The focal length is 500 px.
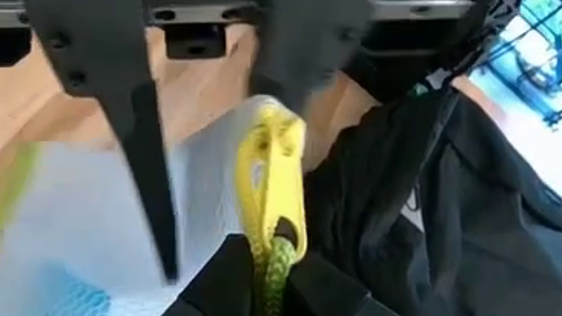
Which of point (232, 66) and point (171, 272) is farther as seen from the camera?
point (232, 66)

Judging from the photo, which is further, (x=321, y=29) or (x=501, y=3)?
(x=501, y=3)

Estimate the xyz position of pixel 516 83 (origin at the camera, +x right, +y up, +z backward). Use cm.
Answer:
(130.9, 41.7, -301.5)

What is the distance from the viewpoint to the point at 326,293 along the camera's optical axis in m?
0.076

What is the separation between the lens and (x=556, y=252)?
0.522 meters

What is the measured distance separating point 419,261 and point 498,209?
147 mm

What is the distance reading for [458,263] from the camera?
0.452 m

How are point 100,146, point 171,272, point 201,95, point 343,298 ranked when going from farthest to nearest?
point 201,95 > point 100,146 > point 171,272 > point 343,298

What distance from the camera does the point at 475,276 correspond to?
0.471 m

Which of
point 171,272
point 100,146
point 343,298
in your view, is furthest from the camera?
point 100,146

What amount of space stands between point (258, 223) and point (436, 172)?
16.22 inches

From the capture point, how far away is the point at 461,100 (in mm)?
510

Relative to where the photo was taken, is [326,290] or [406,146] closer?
[326,290]

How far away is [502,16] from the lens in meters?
0.483

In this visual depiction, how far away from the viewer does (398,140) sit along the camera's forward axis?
44.4cm

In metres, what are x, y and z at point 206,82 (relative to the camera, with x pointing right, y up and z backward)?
(-0.070, 0.069, -0.454)

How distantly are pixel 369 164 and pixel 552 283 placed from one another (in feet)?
0.754

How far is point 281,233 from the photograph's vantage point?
0.309ft

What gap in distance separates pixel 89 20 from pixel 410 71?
47.9cm

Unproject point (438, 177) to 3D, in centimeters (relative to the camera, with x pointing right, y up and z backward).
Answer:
(14.1, -1.8, -47.7)

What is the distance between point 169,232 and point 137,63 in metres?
0.046

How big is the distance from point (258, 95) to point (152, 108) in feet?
0.093

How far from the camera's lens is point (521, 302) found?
48.8 centimetres
